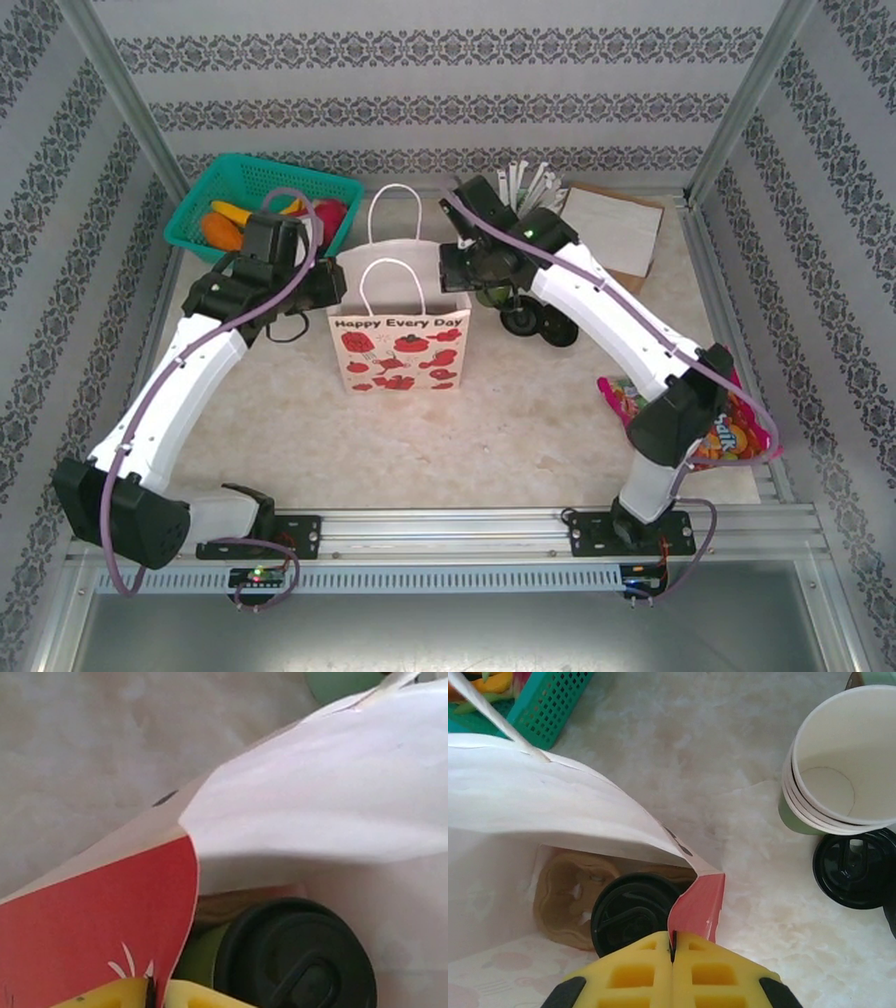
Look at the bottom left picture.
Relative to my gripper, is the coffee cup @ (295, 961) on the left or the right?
right
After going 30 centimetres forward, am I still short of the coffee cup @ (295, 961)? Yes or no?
no
